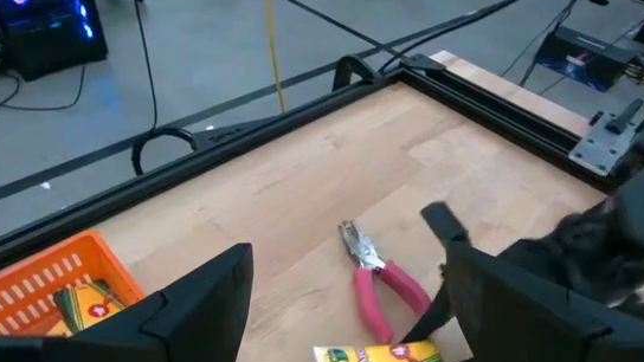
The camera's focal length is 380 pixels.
The distance separating the orange basket at pixel (x=4, y=306) from the fingertips is 297 mm.
